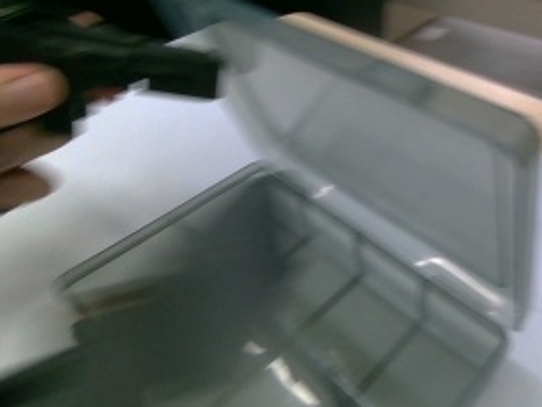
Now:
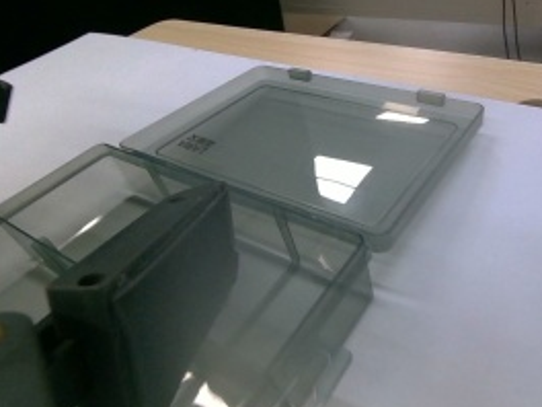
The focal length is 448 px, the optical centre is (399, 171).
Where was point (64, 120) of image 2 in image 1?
[210, 110]
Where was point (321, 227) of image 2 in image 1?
[464, 307]
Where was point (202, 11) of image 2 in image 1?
out of view
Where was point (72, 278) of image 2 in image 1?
on the gripper
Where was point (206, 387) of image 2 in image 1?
out of view
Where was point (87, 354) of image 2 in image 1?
on the gripper
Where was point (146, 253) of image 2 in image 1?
on the gripper
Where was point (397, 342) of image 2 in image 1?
out of view
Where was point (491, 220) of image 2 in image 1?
out of view
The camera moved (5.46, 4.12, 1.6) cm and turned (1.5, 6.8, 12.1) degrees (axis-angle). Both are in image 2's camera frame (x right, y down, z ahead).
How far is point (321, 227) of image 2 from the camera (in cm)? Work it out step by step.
In image 1: (464, 307)
Lens distortion: small
With the camera's turn undone = (464, 307) rotated by (-1.5, -6.8, -12.1) degrees = (439, 307)
Shift in x = 439 - 321 = 118 px
Pixels from centre = 439 - 399 = 40 px
Depth = (focal length * move right - pixels from centre * move ahead) / shift = (448 * 5.46 - 40 * 1.6) / 118 = (2446.08 - 64) / 118 = 2382.08 / 118 = 20.2 cm
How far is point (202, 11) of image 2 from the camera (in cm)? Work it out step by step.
In image 1: out of view, so can't triangulate
Depth by eye ≈ 108.8 cm
